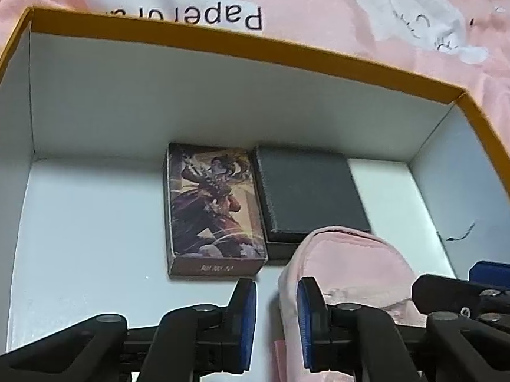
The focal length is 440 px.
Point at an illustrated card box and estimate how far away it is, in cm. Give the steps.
Location: (213, 214)
Endpoints: (167, 210), (259, 210)
Size in pixels = 259 - 167 = 92 px
True size ≈ 5.8 cm
Depth = focal length × true size / size in pixels = 440 × 5.8 / 92 = 27.7 cm
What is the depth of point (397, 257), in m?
0.25
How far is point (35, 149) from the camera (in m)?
0.26
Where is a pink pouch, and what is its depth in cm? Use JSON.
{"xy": [351, 264], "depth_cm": 24.0}
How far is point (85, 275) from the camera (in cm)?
22.9
